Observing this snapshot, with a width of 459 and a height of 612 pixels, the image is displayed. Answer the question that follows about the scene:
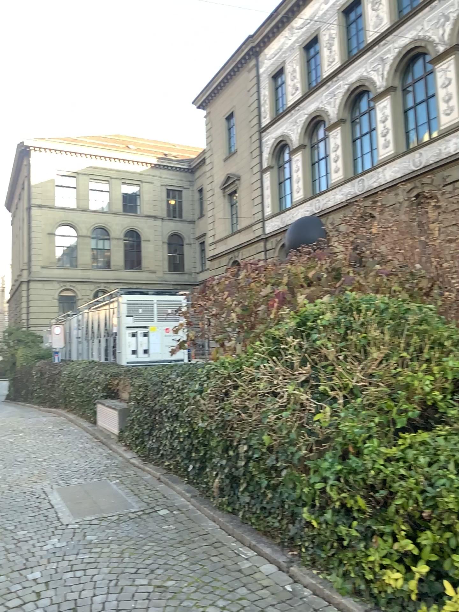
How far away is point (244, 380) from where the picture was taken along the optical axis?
15.5 feet

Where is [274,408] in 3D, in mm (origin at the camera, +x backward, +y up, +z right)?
(-4219, -908, 385)

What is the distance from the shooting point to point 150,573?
3.64 metres

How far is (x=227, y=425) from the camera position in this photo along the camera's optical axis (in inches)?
196

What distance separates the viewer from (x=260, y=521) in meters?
4.17

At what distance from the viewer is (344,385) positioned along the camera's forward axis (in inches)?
150

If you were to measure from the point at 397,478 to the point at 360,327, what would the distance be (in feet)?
4.25

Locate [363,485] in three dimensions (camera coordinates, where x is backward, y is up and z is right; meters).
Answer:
(-3.19, -1.17, 0.85)

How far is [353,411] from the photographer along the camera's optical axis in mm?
3539

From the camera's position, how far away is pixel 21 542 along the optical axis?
4.28m

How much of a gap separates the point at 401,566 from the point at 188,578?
1.49 metres

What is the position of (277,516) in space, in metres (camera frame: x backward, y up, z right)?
(-3.97, -1.70, 0.38)

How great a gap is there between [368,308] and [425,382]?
0.92 meters

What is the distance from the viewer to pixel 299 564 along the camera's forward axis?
360 centimetres

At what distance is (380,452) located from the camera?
321cm
